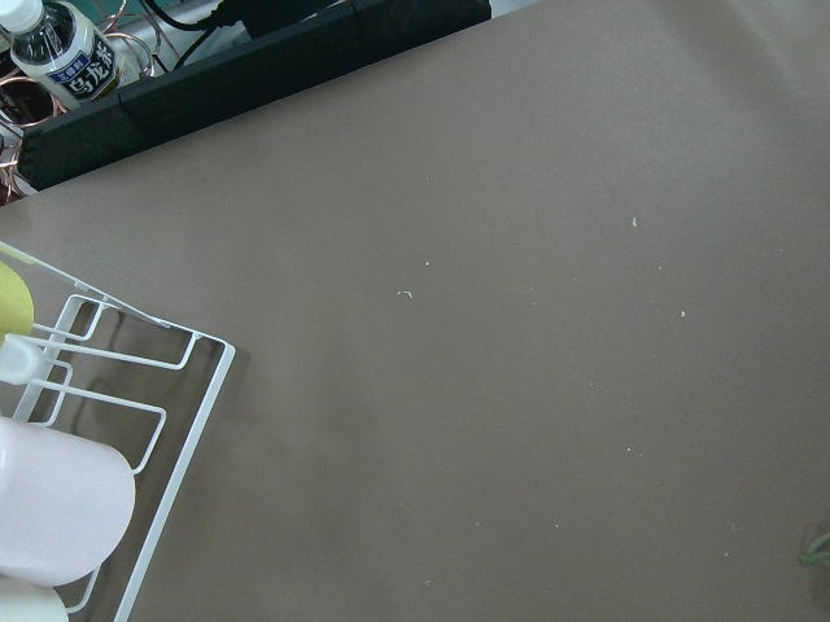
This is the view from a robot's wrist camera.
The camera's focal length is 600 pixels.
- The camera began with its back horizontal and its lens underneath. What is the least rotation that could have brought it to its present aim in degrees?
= 18
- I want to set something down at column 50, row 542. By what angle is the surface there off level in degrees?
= 68
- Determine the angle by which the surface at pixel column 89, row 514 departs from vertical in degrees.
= 15
